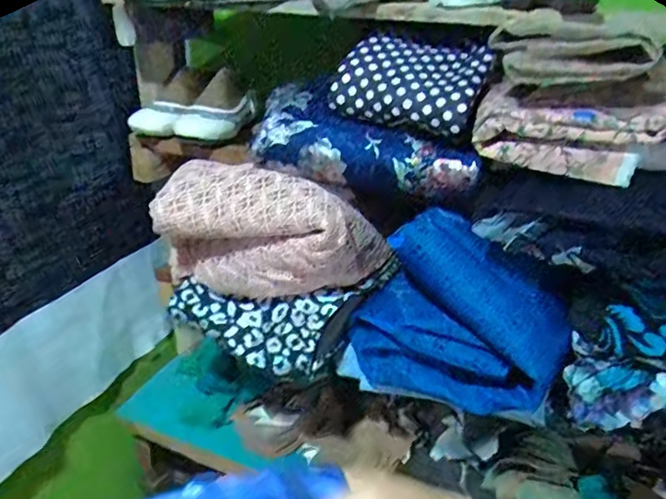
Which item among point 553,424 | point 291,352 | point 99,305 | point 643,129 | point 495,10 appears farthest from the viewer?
point 99,305

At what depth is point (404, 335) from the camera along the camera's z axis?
27.10 inches

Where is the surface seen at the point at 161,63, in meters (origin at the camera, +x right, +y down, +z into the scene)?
(-0.279, -0.304, 0.889)

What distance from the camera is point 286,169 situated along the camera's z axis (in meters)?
0.722

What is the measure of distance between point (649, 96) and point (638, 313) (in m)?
0.231

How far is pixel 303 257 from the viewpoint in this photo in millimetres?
712

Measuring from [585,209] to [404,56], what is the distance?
10.94 inches

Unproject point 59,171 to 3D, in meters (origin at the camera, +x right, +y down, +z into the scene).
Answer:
(-0.434, -0.124, 0.861)

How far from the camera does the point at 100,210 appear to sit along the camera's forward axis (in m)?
0.938

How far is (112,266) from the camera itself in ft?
3.201

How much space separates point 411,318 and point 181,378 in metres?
0.591

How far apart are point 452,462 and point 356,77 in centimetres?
61.7

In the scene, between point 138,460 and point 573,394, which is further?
point 138,460

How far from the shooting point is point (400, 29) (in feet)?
2.306

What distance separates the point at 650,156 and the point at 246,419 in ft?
2.461

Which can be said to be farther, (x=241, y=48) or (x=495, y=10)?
(x=241, y=48)

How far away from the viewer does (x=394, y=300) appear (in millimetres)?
748

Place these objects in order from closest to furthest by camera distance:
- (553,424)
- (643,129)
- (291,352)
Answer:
(643,129) < (291,352) < (553,424)

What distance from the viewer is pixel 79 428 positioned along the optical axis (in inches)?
39.74

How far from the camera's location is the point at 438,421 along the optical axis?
913 mm

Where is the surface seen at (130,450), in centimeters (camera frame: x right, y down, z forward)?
(-39.4, 39.1, 105.3)

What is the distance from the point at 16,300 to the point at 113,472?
1.344 ft

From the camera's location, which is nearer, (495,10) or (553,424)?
(495,10)
